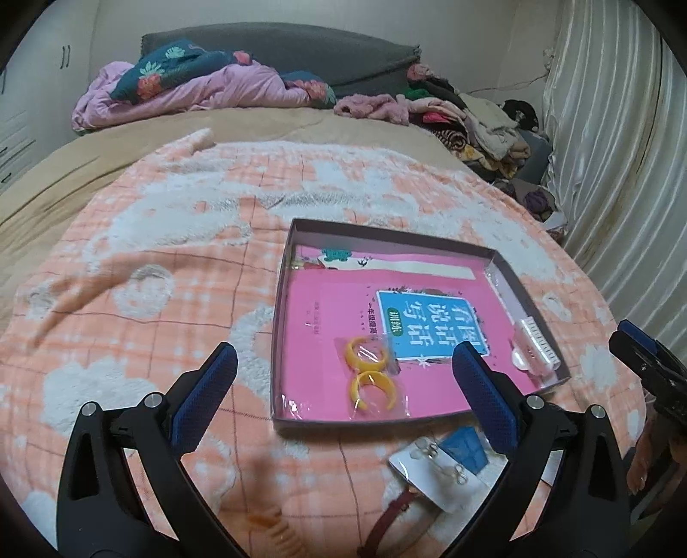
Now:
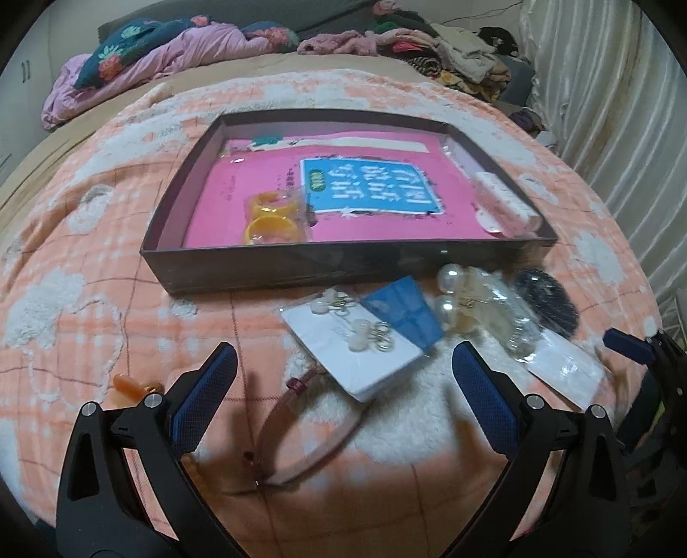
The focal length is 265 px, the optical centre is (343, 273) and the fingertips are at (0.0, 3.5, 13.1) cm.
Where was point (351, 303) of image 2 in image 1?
[437, 450]
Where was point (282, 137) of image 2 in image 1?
[351, 252]
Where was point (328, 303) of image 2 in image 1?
[421, 451]
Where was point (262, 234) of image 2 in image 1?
[365, 390]
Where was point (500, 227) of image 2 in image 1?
[529, 366]
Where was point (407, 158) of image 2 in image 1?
[460, 289]
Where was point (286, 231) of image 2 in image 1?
[384, 387]
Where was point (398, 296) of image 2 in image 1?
[465, 441]
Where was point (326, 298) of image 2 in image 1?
[418, 446]
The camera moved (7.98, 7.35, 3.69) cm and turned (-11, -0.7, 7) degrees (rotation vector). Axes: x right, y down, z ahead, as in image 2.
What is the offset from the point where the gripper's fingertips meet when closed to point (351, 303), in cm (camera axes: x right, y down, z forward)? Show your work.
Match in image 1: (437, 450)
Lens distortion: too large to triangulate
Depth by eye ~ 13.7 cm
Right of the camera = (x - centre x) * depth / focal length = (351 - 343) * 13.7 / 265 = 0.4 cm
Down from the camera = (y - centre y) * depth / focal length = (303 - 273) * 13.7 / 265 = 1.6 cm
From the fingertips = (right, down, depth) - fingertips = (0.4, 1.6, 13.7) - (0.0, 3.5, 13.1) = (0.4, -1.9, 0.6) cm
If I closed now, would that point be between the fingertips? maybe
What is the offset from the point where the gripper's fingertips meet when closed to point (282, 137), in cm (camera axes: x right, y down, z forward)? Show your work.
Match in image 1: (351, 252)
Lens distortion: too large to triangulate
Depth by eye ~ 28.2 cm
Right of the camera ~ -7.2 cm
Down from the camera ~ -16.3 cm
From the fingertips = (right, down, depth) - fingertips = (-7.2, -16.3, 28.2) - (0.0, 3.5, 13.1) = (-7.2, -19.8, 15.1) cm
If I closed now, would that point be between the fingertips? no
